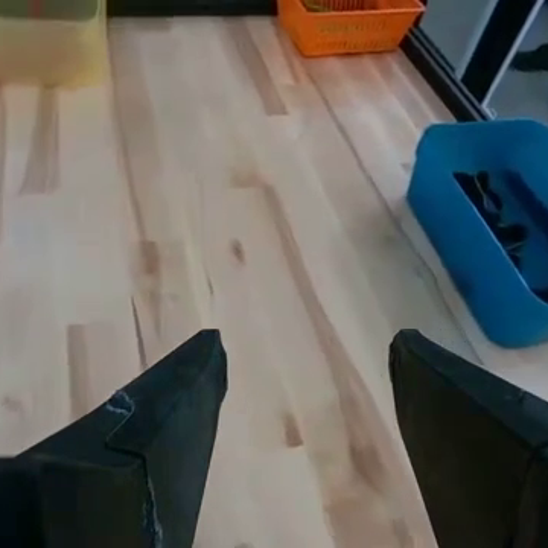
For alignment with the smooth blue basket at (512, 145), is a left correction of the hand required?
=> Nope
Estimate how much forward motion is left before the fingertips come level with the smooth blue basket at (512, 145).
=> About 0.360 metres
